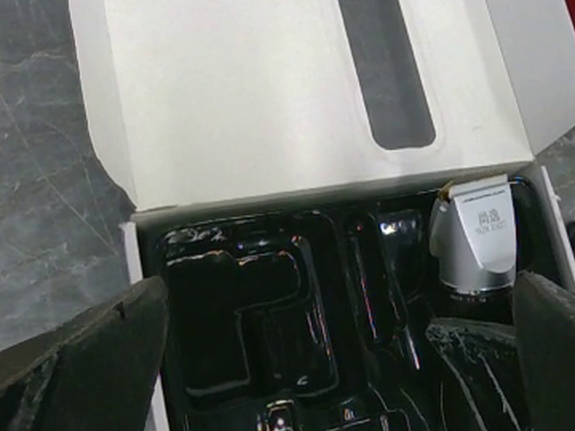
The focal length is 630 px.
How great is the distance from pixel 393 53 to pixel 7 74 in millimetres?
235

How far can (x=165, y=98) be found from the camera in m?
0.346

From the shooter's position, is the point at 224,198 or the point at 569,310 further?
the point at 224,198

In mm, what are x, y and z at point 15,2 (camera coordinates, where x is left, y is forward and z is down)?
(167, 399, -131)

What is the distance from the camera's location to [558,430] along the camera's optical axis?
114mm

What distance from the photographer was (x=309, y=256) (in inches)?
14.44

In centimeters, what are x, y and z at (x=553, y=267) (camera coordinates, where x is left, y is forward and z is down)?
(-17.4, 39.6, 3.4)

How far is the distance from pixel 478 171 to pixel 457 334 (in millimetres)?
133

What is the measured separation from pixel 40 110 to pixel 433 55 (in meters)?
0.247

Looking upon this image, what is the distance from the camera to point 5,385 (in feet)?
0.286

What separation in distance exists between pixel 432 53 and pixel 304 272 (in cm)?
16.8

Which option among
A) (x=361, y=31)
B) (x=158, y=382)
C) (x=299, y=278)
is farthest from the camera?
(x=361, y=31)

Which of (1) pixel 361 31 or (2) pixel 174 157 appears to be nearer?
(2) pixel 174 157

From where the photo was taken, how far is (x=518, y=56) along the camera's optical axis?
0.410 meters

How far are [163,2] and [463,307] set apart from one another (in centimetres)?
23.6

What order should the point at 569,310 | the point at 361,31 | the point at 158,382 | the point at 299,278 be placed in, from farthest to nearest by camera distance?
the point at 361,31, the point at 299,278, the point at 158,382, the point at 569,310

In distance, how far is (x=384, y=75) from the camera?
1.280ft

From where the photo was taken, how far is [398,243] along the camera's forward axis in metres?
0.380

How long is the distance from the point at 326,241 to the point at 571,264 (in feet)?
0.540

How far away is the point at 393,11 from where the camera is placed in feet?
1.330

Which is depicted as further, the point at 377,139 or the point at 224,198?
the point at 377,139

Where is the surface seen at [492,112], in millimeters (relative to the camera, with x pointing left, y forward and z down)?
(-137, 407, -69)

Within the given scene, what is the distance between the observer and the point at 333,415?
34.2cm
